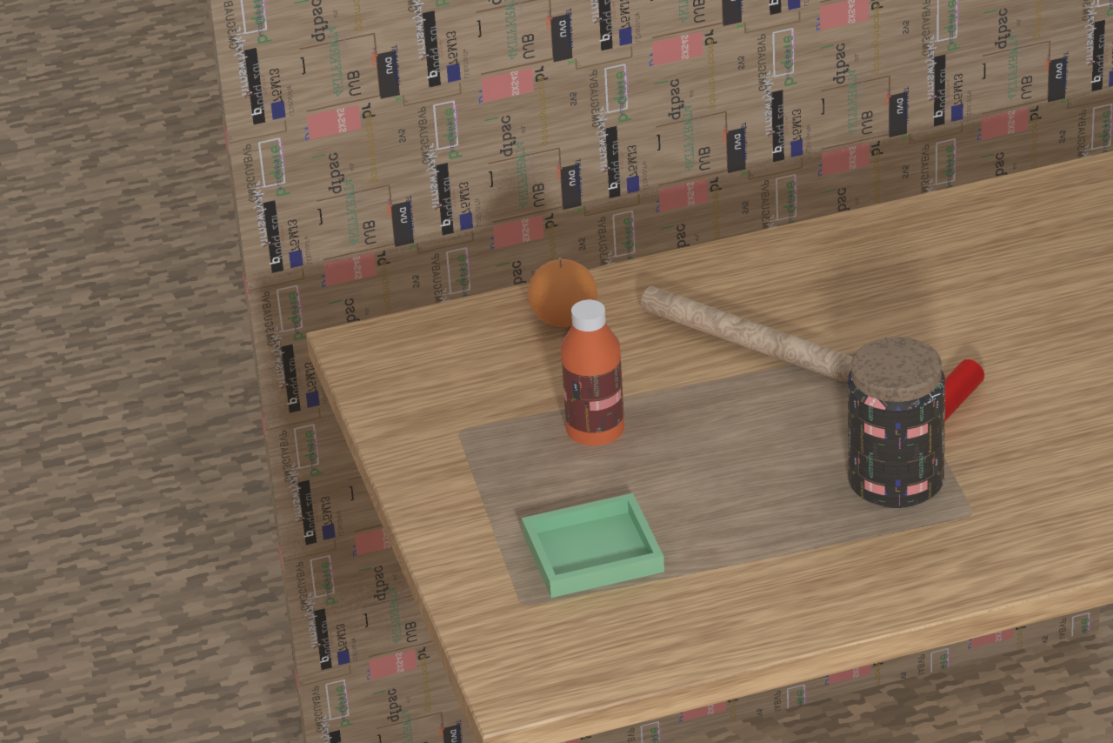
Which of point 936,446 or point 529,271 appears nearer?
point 936,446

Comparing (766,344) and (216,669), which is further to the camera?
(216,669)

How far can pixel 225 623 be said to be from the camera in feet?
14.83

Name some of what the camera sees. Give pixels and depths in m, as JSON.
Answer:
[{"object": "jar", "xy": [896, 422], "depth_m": 3.176}, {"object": "tray", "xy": [592, 545], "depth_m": 3.220}]

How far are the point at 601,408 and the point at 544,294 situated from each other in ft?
0.59

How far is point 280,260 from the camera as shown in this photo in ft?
12.31

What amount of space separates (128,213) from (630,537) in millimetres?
2159

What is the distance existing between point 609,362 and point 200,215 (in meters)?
2.03

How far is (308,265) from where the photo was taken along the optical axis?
148.32 inches

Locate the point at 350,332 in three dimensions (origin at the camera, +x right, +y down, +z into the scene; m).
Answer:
(-0.196, -0.037, 3.494)

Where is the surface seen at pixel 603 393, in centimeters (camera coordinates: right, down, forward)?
(4.3, 2.0, 330.2)

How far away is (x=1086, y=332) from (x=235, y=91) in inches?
34.15

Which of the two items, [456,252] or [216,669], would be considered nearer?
[456,252]

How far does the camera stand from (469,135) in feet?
12.25

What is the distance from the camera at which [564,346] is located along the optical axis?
329.3 centimetres

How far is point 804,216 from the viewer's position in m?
3.92

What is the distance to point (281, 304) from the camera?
3.79 m

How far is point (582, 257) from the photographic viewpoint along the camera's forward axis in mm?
3867
